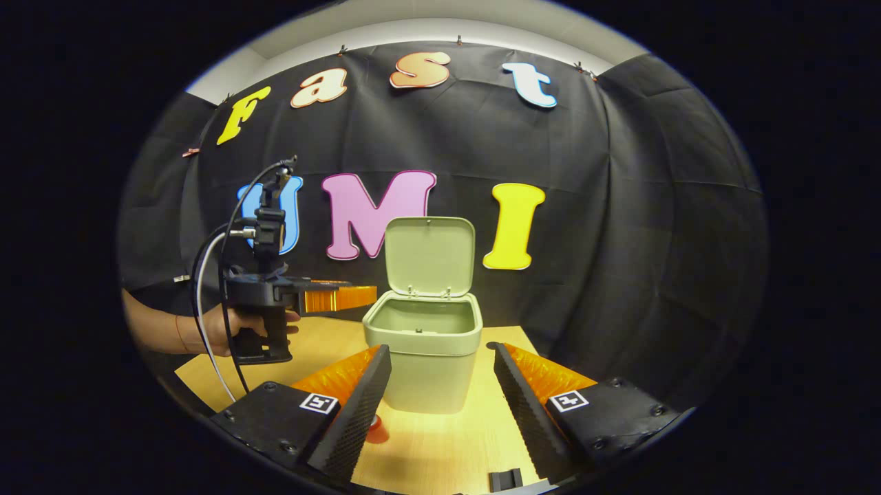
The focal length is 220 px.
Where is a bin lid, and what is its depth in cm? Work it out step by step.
Position in the image: (429, 241)
Edges: (385, 255), (473, 257)
Size in pixels = sqrt((473 - 385)^2 + (257 - 255)^2) = 88 px
Real size ≈ 19.4 cm
Distance from the camera = focal length * real size / size in pixels = 220 * 19.4 / 88 = 48.5 cm
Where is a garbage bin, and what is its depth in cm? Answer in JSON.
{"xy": [423, 318], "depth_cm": 54.1}
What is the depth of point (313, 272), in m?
0.681
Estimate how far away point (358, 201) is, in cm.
59.4
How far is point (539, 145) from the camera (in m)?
0.542
